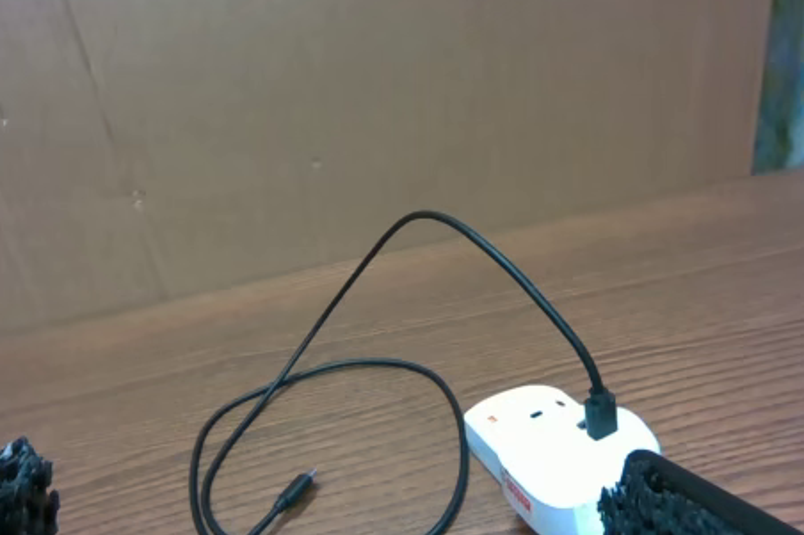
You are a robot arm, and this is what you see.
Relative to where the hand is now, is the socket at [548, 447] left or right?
right
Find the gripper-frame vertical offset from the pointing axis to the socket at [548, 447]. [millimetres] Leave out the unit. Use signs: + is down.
118
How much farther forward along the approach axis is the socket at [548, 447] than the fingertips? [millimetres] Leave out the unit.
138
